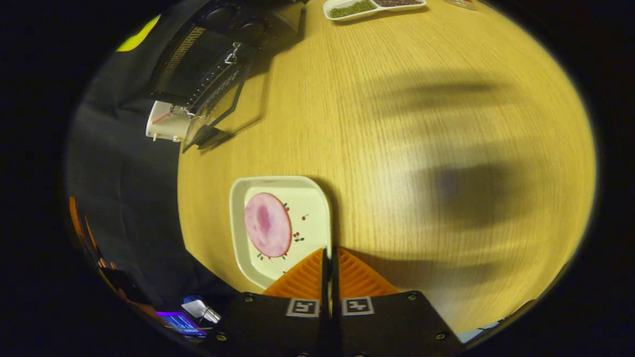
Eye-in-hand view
Of the two, the spot at (391,257) and the round pink slice seen at (268,224), the one nearest the camera is the spot at (391,257).
Between the white square plate seen at (308,203) and the spot at (179,201), the one more in the foreground is the white square plate seen at (308,203).
The depth of the spot at (413,125) is 116mm.
